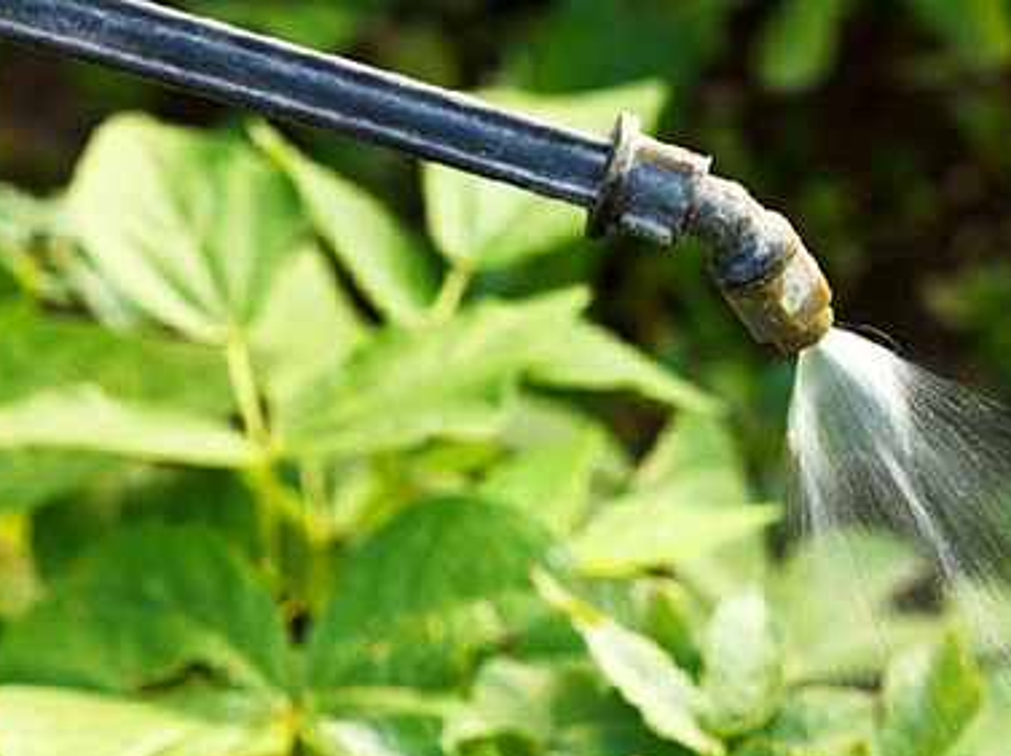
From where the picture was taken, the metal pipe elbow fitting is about 0.510 metres away.
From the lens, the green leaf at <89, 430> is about 0.665 metres away.
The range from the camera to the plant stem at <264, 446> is 0.695 metres.
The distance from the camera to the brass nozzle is 0.515 metres.
